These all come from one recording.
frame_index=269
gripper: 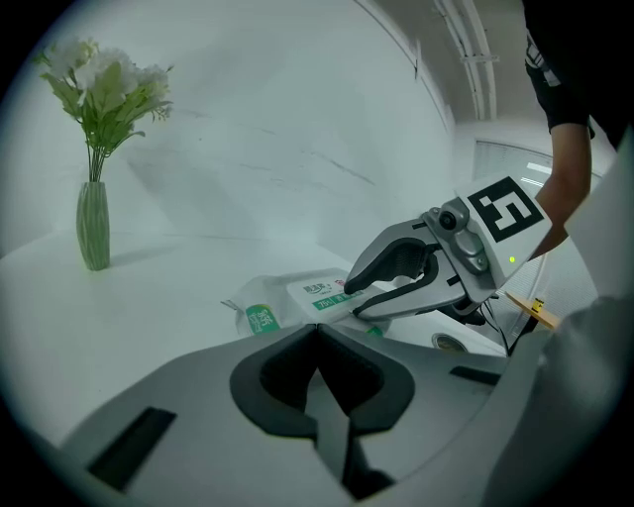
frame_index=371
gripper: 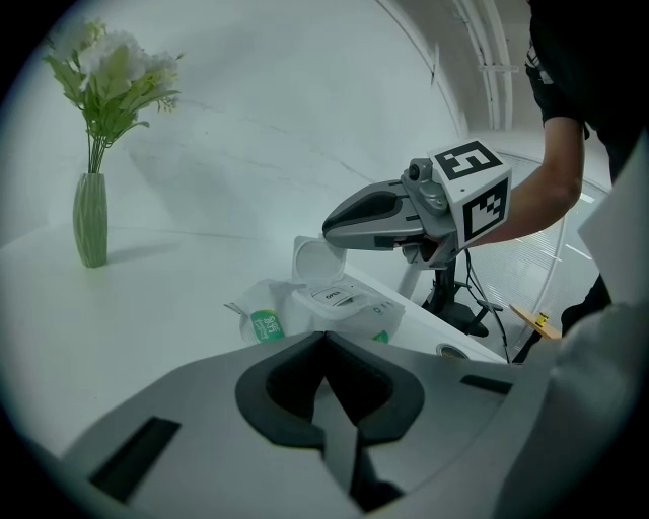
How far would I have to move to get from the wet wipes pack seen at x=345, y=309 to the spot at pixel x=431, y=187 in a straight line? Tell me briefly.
I get 154 mm.
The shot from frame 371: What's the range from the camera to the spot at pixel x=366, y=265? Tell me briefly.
The camera is 890 mm from the spot at pixel x=366, y=265.
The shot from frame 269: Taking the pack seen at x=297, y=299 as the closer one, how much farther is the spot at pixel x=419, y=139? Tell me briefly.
Depth difference is 730 mm.
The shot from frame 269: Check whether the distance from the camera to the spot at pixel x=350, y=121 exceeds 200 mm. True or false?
True
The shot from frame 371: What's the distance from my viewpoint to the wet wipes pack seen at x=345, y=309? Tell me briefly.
Approximately 134 mm.
